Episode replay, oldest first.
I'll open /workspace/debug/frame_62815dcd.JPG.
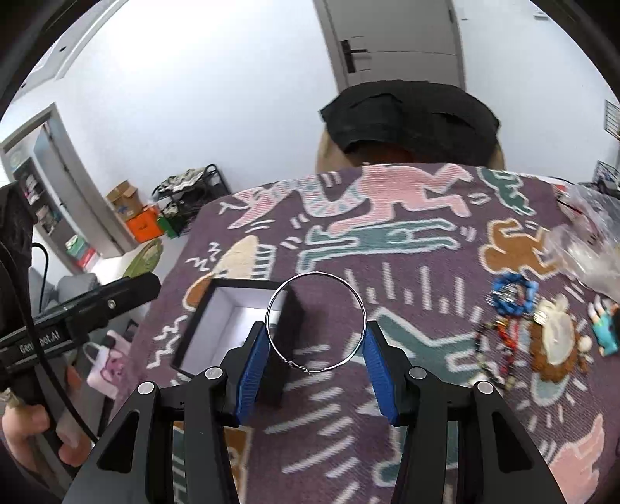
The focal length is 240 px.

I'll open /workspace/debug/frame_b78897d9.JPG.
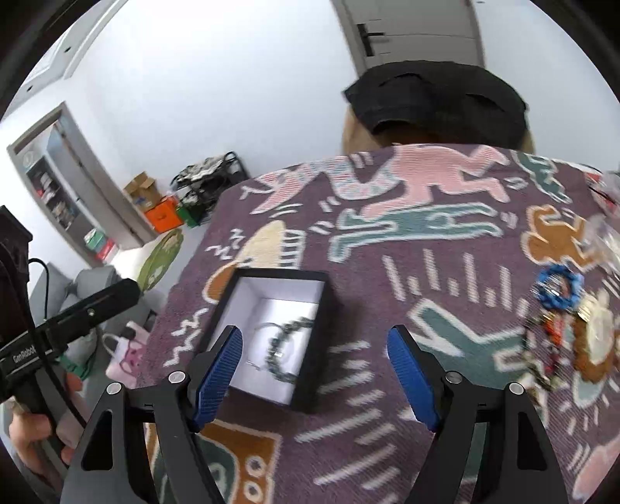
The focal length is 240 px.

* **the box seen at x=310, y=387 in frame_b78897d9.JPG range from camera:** 6.7 inches
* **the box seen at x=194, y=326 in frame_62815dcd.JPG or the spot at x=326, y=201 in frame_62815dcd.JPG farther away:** the spot at x=326, y=201 in frame_62815dcd.JPG
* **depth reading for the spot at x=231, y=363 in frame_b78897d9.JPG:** 3.6 inches
